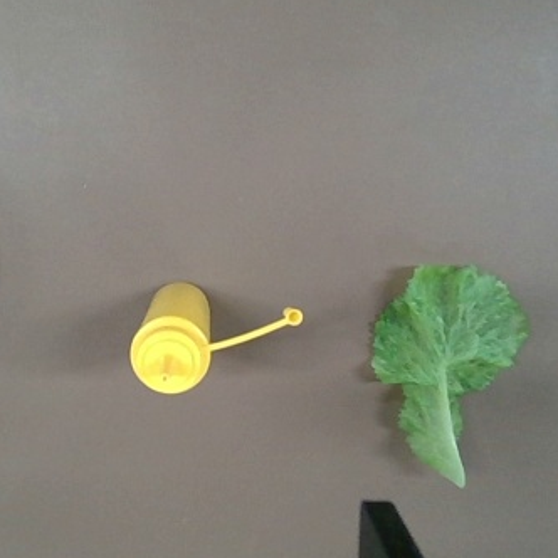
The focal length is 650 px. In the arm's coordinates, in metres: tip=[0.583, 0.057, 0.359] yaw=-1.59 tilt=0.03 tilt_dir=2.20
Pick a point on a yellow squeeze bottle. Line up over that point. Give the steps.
Yellow squeeze bottle: at (170, 347)
Where the gripper would land: (211, 292)
Gap right in the picture ≈ -0.020 m
Gap up in the picture ≈ -0.008 m
Picture right, in the arm's axes = (cos(yaw), sin(yaw)) = (cos(-1.59), sin(-1.59)) = (-0.019, -1.000)
Picture up, in the arm's axes = (-sin(yaw), cos(yaw)) = (1.000, -0.019)
Move = gap right × picture right + gap up × picture up = -0.020 × (-0.019, -1.000) + (-0.008) × (1.000, -0.019) = (-0.008, 0.020) m
Goal = tip + move = (0.583, 0.057) + (-0.008, 0.020) = (0.575, 0.077) m
Distance to move = √((-0.008)² + 0.020²) = 0.022 m
Lined up before moving (within 0.02 m)? 0.022 ≥ 0.02, so no
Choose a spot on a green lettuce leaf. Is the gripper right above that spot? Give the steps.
Green lettuce leaf: at (454, 330)
Where the gripper would land: (211, 292)
Gap right in the picture ≈ 0.189 m
Gap up in the picture ≈ -0.029 m
Picture right, in the arm's axes = (cos(yaw), sin(yaw)) = (cos(-1.59), sin(-1.59)) = (-0.019, -1.000)
Picture up, in the arm's axes = (-sin(yaw), cos(yaw)) = (1.000, -0.019)
Move = gap right × picture right + gap up × picture up = 0.189 × (-0.019, -1.000) + (-0.029) × (1.000, -0.019) = (-0.033, -0.188) m
Goal = tip + move = (0.583, 0.057) + (-0.033, -0.188) = (0.550, -0.131) m
Distance to move = √((-0.033)² + (-0.188)²) = 0.191 m
Lined up (within 0.02 m)? 0.191 ≥ 0.02, so no
